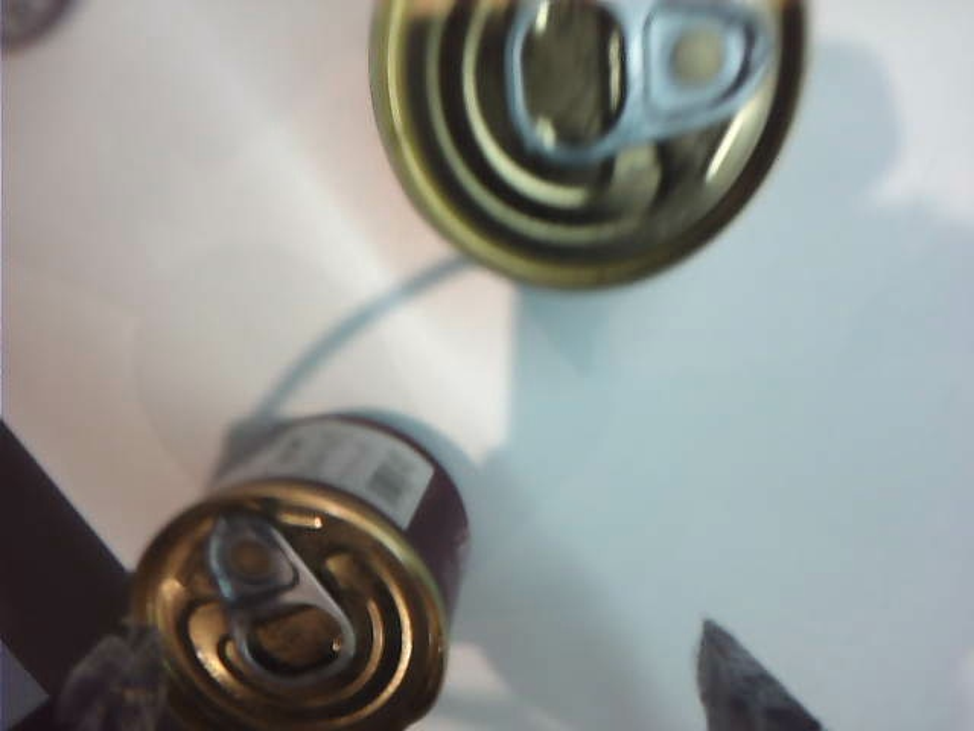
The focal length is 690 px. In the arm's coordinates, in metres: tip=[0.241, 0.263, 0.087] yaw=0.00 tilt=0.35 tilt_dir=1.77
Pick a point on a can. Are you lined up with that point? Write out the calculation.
Can: at (572, 163)
Spot straight below the gripper: (458, 544)
Gap right in the picture ~ 0.018 m
Gap up in the picture ~ 0.064 m
Picture right, in the arm's axes = (cos(yaw), sin(yaw)) = (cos(0.00), sin(0.00)) = (1.000, 0.000)
Picture up, in the arm's axes = (-sin(yaw), cos(yaw)) = (0.000, 1.000)
Move = gap right * picture right + gap up * picture up = 0.018 * (1.000, 0.000) + 0.064 * (0.000, 1.000) = (0.018, 0.064) m
Goal = tip + move = (0.241, 0.263) + (0.018, 0.064) = (0.259, 0.327) m
Length of the move = sqrt(0.018**2 + 0.064**2) = 0.066 m
Lined up (within 0.02 m)? 0.066 >= 0.02, so no
